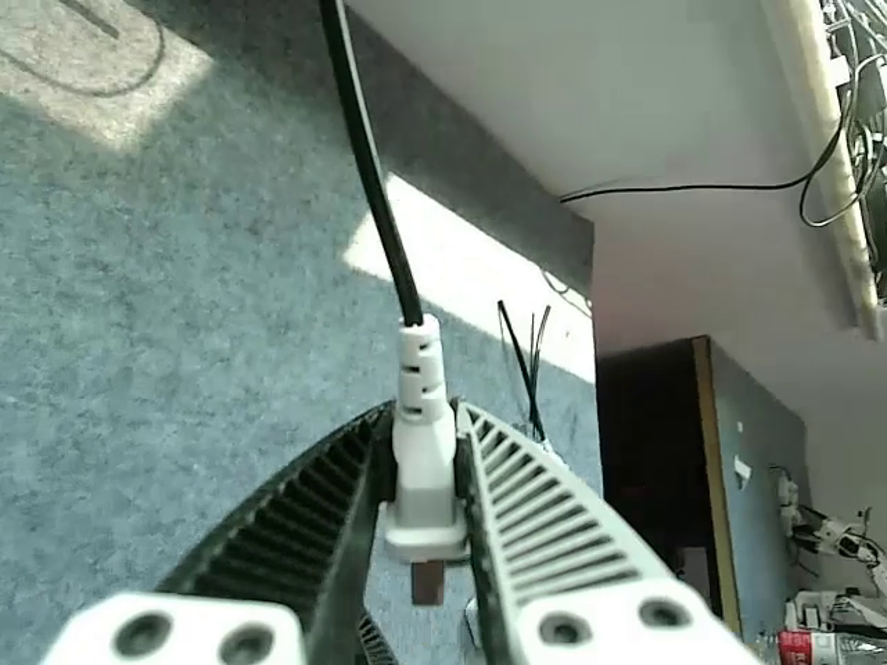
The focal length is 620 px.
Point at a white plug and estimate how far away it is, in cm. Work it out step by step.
Pixel: (426, 529)
Opposite edges: (426, 315), (426, 560)
Apparent span = 560 - 315 = 245 px
Real span ≈ 4.6 cm
Depth = focal length × real span / apparent span = 620 × 4.6 / 245 = 11.6 cm
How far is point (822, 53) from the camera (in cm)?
41.5
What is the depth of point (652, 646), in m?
0.070
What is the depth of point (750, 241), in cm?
66.2
